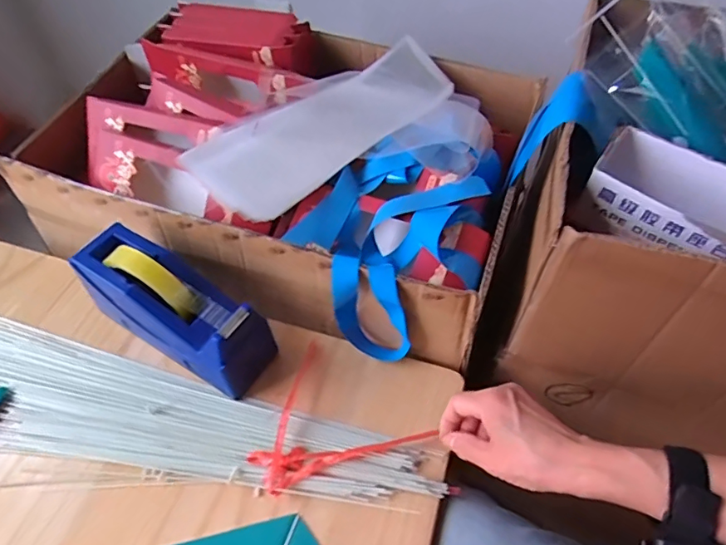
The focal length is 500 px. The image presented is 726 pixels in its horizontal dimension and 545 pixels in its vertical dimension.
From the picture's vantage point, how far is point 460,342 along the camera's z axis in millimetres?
514

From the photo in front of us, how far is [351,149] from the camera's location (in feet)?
1.917

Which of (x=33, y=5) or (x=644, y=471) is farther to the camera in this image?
(x=33, y=5)

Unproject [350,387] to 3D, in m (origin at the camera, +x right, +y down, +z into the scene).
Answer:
(-0.012, 0.117, 0.513)

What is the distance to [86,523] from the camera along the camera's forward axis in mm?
441

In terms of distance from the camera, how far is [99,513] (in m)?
0.445

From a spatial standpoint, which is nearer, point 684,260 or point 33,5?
point 684,260

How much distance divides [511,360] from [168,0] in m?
1.245

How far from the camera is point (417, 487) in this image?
45.1cm

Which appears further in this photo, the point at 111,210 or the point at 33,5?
the point at 33,5

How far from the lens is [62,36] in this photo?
54.35 inches

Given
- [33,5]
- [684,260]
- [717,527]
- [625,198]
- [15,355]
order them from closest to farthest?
[717,527] < [684,260] < [625,198] < [15,355] < [33,5]

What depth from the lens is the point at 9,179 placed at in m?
0.606

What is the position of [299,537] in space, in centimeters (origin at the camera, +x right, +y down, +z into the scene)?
(-5.5, 22.7, 43.3)

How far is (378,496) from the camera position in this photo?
0.448 metres

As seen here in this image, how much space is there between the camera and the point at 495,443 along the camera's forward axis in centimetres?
38.8

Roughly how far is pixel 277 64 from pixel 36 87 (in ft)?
3.835

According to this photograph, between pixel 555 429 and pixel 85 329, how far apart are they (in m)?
0.509

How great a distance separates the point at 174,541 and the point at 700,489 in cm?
40.0

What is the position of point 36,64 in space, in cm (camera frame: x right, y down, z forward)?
(-92.9, -59.1, 143.3)

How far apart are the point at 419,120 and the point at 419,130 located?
0.032 metres

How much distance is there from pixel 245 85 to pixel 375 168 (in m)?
0.263

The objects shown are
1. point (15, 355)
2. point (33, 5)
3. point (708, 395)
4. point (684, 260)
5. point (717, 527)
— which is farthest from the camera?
point (33, 5)
